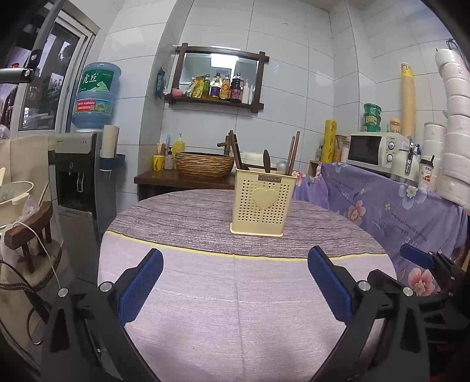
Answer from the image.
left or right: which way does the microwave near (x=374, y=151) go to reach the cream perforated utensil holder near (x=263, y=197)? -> left
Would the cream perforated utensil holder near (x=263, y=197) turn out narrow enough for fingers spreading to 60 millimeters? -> No
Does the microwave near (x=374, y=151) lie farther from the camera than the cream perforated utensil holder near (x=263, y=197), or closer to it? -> farther
